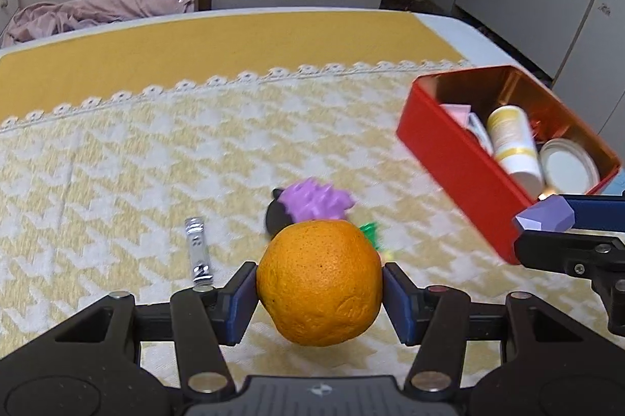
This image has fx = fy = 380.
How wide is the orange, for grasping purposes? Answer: About 1.8 in.
